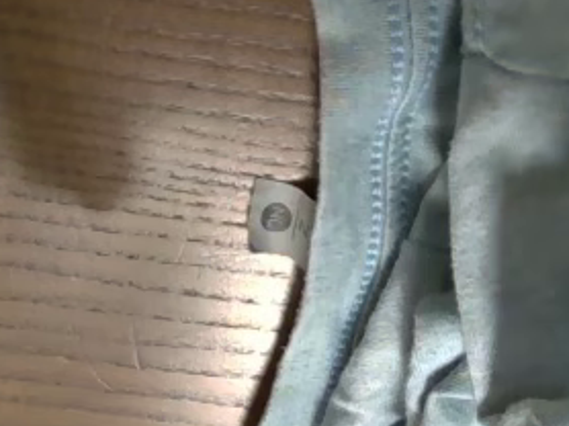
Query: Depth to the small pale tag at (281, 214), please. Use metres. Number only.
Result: 0.136
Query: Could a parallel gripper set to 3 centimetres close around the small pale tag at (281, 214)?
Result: Yes.
